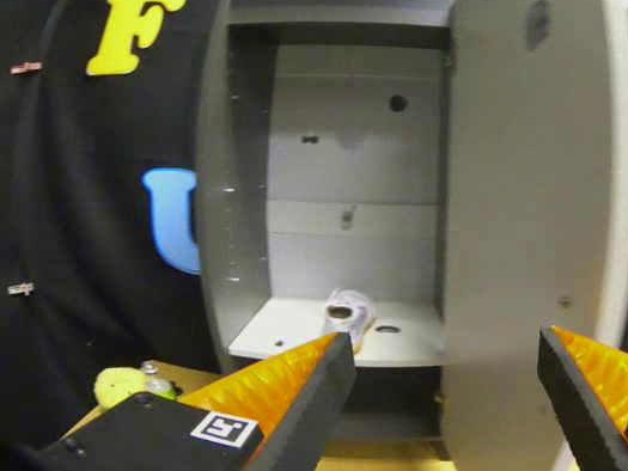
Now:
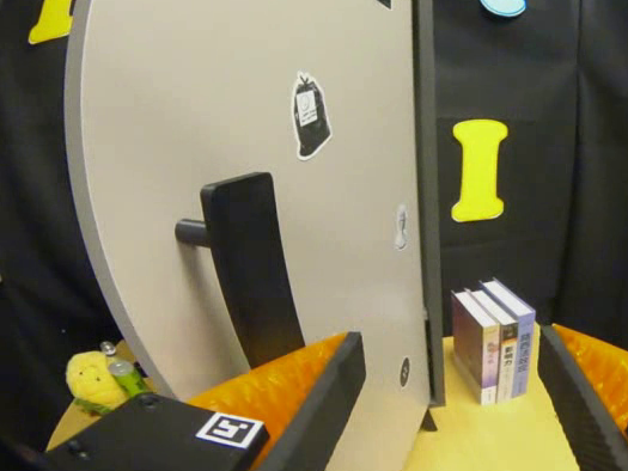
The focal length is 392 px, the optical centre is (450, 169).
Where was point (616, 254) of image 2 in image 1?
out of view
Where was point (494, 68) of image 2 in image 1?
hidden
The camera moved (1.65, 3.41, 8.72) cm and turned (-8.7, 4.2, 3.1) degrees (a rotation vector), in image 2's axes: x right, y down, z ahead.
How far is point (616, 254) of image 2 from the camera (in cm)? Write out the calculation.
Same point in image 1: out of view, so can't triangulate
Depth by eye ≈ 104.4 cm
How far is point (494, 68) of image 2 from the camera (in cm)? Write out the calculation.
Same point in image 1: hidden, so can't triangulate
Depth by eye ≈ 100.0 cm
